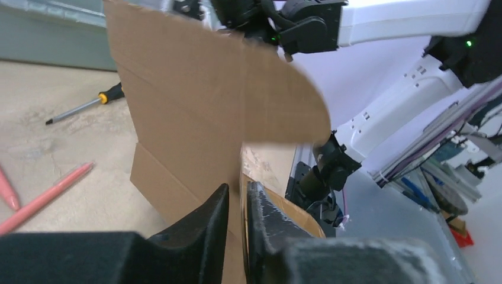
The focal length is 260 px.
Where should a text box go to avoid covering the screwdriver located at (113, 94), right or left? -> Right.
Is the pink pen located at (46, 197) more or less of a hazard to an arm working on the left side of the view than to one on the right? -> More.
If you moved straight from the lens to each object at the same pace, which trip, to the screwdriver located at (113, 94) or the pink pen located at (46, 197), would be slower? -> The screwdriver.
